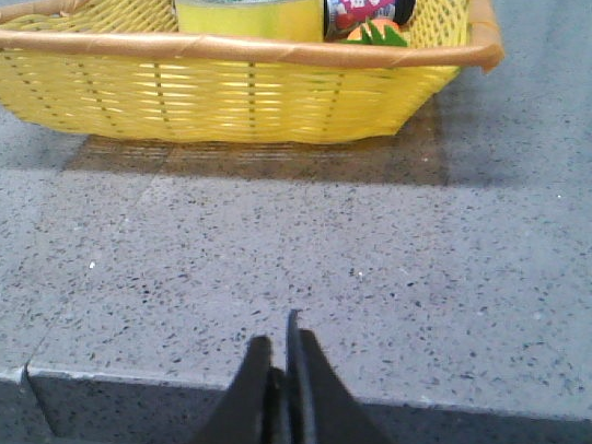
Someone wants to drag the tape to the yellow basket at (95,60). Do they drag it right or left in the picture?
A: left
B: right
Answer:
A
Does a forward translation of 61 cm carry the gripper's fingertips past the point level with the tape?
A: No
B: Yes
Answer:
B
